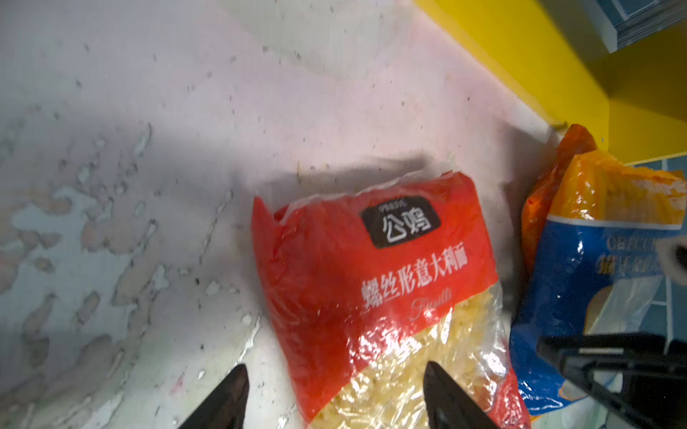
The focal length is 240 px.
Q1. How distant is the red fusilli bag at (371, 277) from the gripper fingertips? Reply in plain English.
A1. About 4.6 cm.

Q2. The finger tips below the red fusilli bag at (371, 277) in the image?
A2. Yes.

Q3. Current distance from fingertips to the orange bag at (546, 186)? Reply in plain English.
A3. Around 28.7 cm to the orange bag at (546, 186).

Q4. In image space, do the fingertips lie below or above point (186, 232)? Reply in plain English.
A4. In the image, the fingertips are below point (186, 232).

